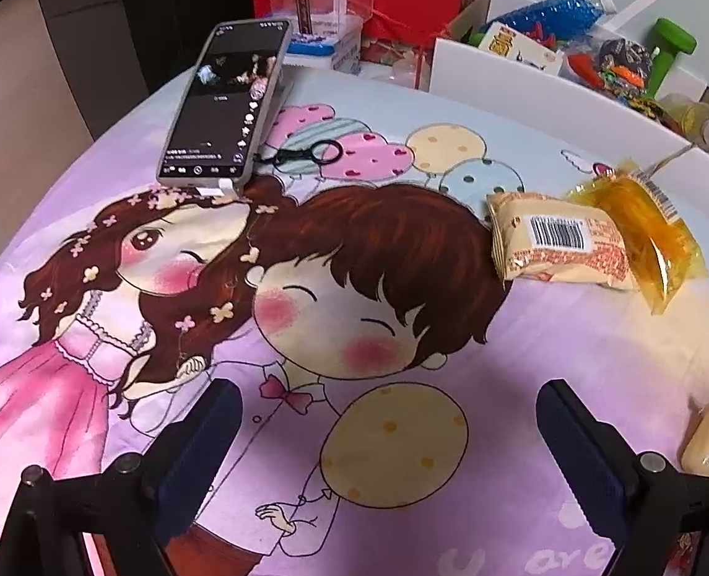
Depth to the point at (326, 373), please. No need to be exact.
Approx. 18 cm
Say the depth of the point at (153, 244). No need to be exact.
Approx. 22 cm
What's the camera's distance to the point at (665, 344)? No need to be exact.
Approx. 18 cm
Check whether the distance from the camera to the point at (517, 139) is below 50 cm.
Yes
